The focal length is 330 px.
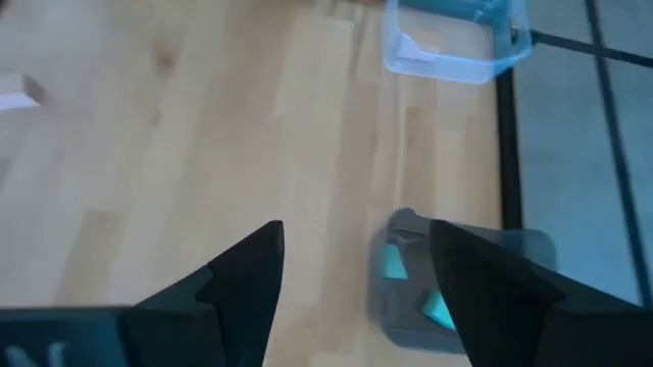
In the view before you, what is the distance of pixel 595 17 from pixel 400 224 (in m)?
2.167

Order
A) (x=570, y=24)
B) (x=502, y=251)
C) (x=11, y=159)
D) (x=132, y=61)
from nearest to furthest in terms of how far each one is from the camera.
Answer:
1. (x=502, y=251)
2. (x=11, y=159)
3. (x=132, y=61)
4. (x=570, y=24)

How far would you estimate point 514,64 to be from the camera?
52.2 centimetres

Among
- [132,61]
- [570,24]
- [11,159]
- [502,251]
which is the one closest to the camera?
[502,251]

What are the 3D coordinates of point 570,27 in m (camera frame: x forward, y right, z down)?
(1.778, 1.348, -0.855)

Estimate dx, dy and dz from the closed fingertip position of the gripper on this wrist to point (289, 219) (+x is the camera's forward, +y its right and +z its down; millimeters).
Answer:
(306, -55, 27)

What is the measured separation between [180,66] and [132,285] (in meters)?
0.290

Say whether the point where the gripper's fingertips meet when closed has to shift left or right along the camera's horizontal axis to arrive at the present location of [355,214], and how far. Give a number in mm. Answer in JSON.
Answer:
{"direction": "right", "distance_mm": 30}

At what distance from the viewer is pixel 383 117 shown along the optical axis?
47.9cm

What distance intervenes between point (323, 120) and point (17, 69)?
15.71 inches

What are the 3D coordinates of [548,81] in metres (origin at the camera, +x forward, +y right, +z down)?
(1.620, 1.115, -0.509)

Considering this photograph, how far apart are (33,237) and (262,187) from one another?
0.855ft

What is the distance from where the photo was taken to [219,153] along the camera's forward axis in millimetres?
426

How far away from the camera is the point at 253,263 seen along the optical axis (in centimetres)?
7.4

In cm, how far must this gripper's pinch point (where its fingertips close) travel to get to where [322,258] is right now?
30.8

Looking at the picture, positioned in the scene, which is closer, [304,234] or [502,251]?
[502,251]

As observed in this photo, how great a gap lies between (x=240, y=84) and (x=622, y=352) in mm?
471

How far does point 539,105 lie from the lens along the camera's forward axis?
156.6cm

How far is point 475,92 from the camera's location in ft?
1.699

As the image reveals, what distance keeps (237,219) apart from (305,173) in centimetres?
10.5

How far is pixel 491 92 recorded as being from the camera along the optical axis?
52.2cm

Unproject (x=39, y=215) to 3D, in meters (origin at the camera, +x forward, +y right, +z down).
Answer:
(0.372, -0.327, 0.037)

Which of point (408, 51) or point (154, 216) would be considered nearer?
point (154, 216)

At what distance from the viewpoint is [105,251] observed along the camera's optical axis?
0.372m

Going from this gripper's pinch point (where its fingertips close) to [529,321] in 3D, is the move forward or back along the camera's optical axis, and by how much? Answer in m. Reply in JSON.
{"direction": "back", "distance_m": 0.047}

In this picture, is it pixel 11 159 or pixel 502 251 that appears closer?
pixel 502 251

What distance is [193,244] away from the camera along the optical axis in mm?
389
